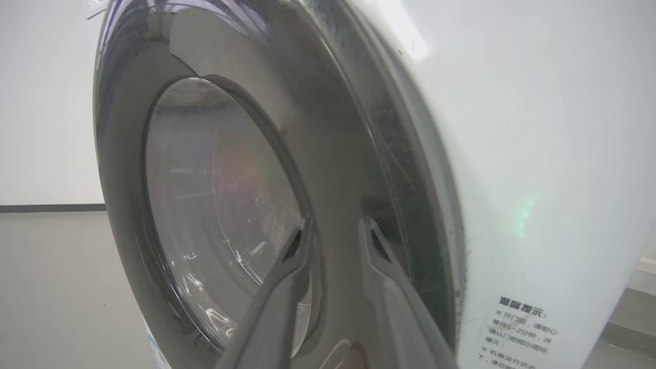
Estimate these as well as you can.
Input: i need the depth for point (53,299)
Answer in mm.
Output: 746 mm.
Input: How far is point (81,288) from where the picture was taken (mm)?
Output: 803 mm.
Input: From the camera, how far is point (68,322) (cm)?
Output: 67.1 cm.
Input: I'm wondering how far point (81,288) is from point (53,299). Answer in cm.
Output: 7.6 cm.
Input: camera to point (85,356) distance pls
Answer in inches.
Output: 22.9 in.
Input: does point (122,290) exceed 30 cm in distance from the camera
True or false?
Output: True.
